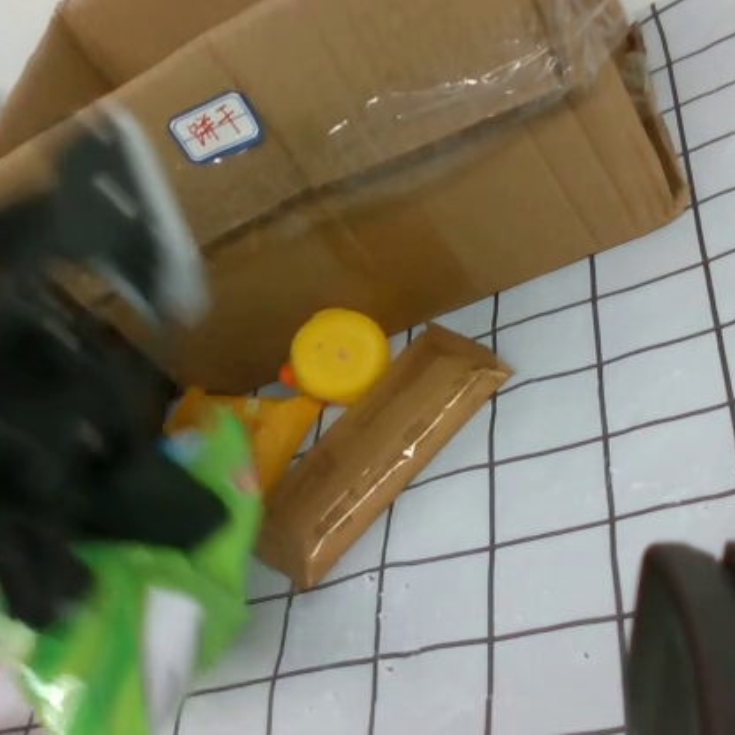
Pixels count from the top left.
Roughly how long would you say the brown packet is (centimeters)?
Answer: 13.6cm end to end.
